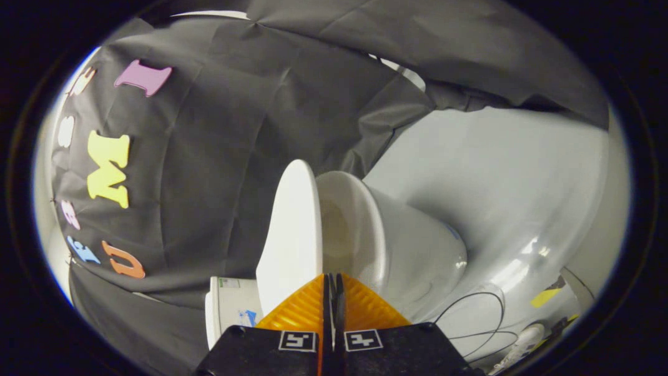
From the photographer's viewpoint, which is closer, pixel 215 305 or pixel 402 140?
pixel 215 305

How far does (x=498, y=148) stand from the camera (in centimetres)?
39.4

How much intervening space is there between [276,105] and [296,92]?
4.23 inches

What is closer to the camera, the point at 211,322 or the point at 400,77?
the point at 211,322

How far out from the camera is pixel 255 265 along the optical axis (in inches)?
43.24

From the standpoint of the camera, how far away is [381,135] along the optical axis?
859 millimetres

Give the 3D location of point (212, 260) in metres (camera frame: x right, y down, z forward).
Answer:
(-0.719, 0.483, 0.952)

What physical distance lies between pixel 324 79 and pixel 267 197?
674 millimetres

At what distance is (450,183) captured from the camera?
1.702ft

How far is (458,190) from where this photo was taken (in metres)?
0.486

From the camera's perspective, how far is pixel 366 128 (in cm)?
87.4

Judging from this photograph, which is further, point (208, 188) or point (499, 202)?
point (208, 188)

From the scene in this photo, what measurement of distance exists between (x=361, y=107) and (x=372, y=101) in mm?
59

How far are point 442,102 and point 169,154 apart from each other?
1127mm

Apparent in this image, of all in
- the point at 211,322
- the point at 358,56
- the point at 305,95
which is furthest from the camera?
the point at 305,95

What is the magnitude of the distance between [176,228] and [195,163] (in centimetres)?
41.7

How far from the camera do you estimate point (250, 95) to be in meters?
0.695

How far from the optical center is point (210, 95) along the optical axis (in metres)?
0.618

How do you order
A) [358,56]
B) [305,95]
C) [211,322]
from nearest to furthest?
[211,322] < [358,56] < [305,95]

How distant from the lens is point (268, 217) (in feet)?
3.272

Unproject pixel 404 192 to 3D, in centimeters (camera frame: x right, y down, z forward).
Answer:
(25.0, 1.5, 68.6)

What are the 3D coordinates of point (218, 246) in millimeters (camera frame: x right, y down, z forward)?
(-641, 362, 933)

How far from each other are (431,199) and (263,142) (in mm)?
713
